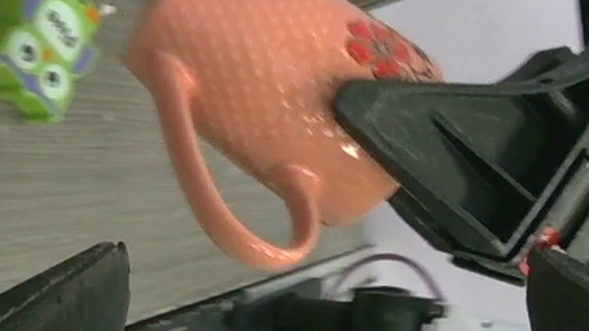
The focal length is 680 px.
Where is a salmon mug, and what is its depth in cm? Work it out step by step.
Pixel: (252, 42)
Edges: (132, 35), (394, 191)
Span in the image = √((394 - 132)² + (191 - 35)²) = 305 px
True span ≈ 10.4 cm
Depth = focal length × true span / span in the image = 680 × 10.4 / 305 = 23.2 cm
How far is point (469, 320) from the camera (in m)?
0.564
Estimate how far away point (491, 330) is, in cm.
56.2
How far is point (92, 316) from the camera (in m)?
0.128
